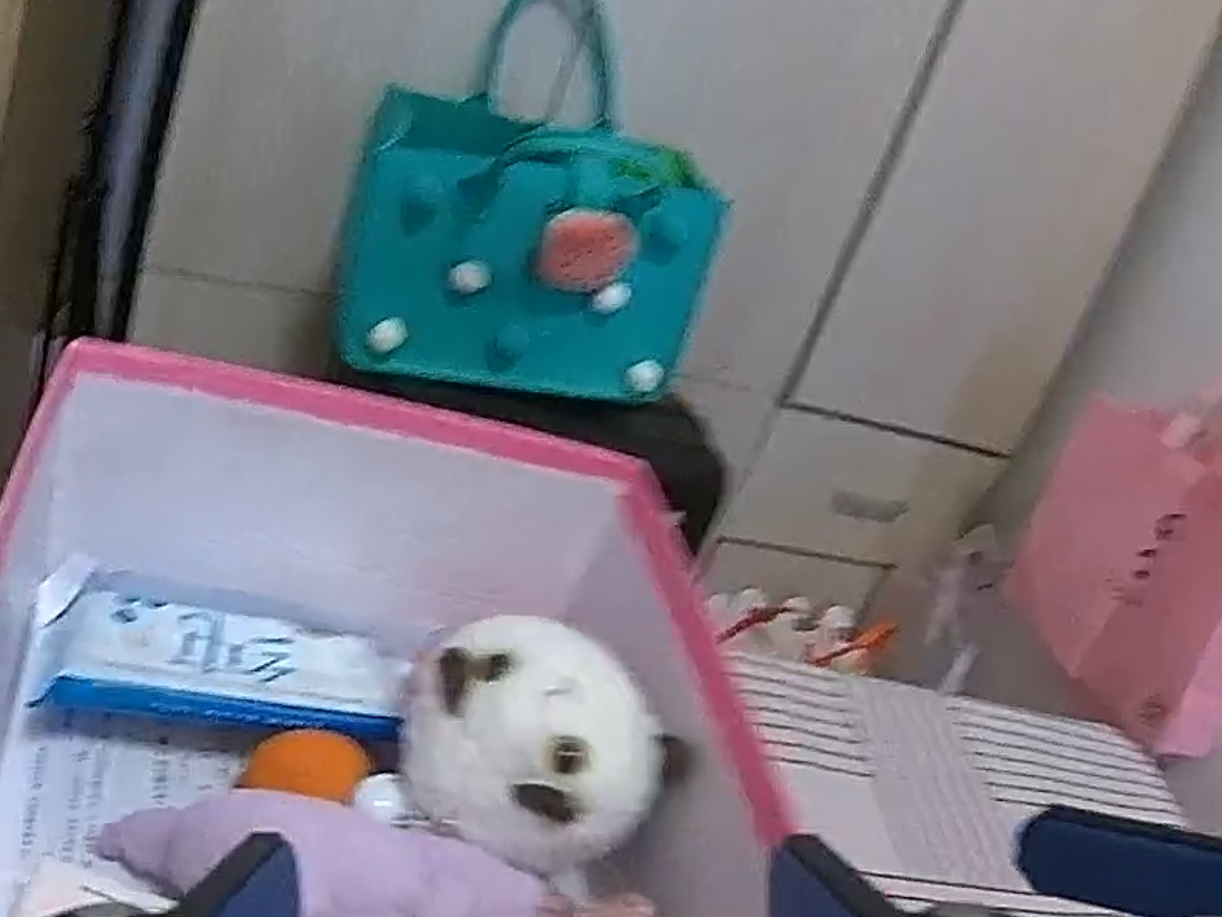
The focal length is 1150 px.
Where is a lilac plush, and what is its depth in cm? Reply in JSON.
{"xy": [380, 886], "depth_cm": 28.3}
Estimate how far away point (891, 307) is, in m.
1.20
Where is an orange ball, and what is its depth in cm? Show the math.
Location: (303, 760)
Edges: (251, 754), (370, 772)
Span in pixels = sqrt((370 - 251)^2 + (772 - 754)^2) = 120 px
Physical span: about 3.7 cm
Depth = focal length * physical span / span in pixels = 1150 * 3.7 / 120 = 35.5 cm
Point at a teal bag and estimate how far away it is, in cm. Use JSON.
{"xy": [543, 258], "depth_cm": 87.7}
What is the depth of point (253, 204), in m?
1.00
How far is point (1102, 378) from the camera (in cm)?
123.2
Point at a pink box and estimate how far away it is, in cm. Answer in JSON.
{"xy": [372, 510], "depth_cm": 40.4}
